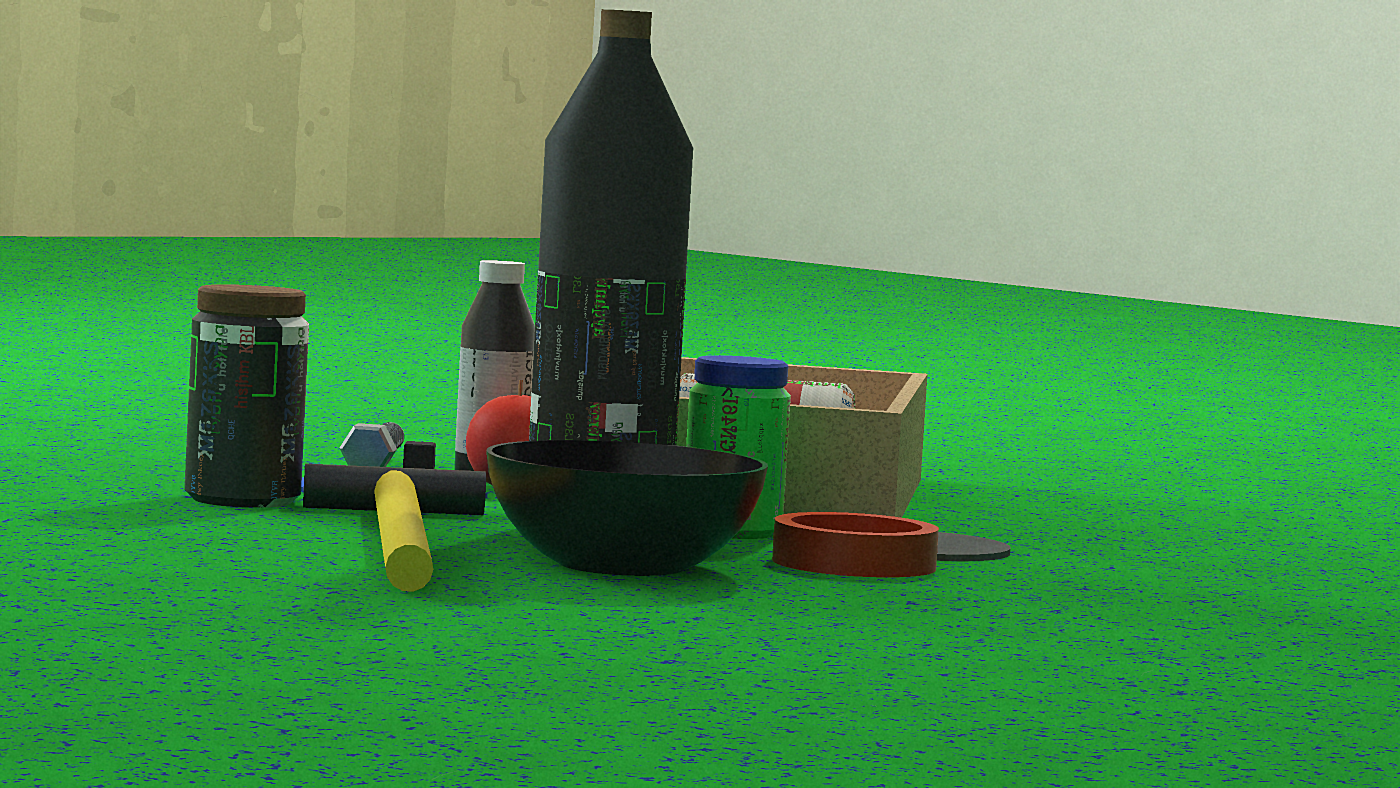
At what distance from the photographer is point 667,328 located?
6.889ft

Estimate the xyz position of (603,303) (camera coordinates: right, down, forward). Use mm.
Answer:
(-56, -53, 2082)

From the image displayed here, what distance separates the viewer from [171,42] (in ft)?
15.868

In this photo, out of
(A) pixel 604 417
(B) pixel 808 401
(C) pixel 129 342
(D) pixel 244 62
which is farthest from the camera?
(D) pixel 244 62

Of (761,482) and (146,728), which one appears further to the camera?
(761,482)

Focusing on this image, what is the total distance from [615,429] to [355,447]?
32.1 centimetres

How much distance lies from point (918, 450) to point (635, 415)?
0.400 metres

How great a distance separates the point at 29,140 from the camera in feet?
15.365

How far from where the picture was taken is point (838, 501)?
2.211 meters

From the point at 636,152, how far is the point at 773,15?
3123 millimetres

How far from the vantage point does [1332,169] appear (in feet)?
14.851

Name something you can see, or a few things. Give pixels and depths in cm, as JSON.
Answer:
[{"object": "hammer", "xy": [397, 507], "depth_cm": 200.4}, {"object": "bottle", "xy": [613, 251], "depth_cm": 207.9}]

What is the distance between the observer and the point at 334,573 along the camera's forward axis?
191.4cm

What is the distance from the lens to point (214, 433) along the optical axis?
2150 millimetres

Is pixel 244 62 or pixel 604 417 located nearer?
pixel 604 417

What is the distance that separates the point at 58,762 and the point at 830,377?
117.1 centimetres

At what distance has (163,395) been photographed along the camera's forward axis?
278.1 cm

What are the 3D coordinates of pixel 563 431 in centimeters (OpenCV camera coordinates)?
(-8.0, 2.2, 209.5)
